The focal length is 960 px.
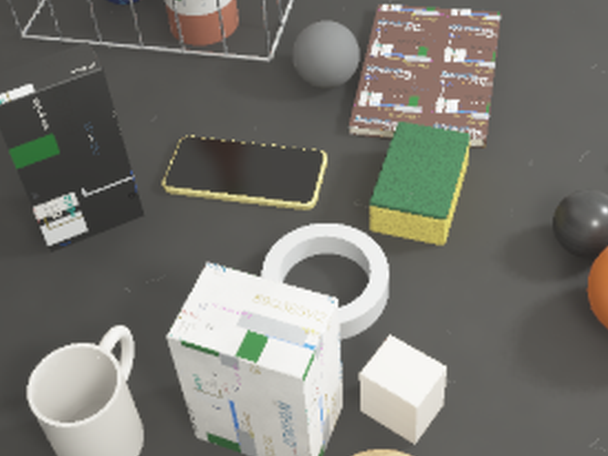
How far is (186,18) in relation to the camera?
1008 mm

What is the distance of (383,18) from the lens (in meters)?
1.02

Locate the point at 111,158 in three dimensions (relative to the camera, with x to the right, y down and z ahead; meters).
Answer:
(-0.165, -0.060, 0.814)

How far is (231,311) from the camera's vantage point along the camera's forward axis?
2.090 ft

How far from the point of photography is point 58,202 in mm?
821

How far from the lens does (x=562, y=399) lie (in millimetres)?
741

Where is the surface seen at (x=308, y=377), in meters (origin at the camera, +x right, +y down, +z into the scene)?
(0.002, 0.095, 0.615)

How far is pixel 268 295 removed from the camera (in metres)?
0.64

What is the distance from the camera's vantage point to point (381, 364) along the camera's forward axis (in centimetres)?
70.4

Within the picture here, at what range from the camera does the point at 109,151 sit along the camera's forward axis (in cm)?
80.7

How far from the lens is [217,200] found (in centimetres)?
88.9
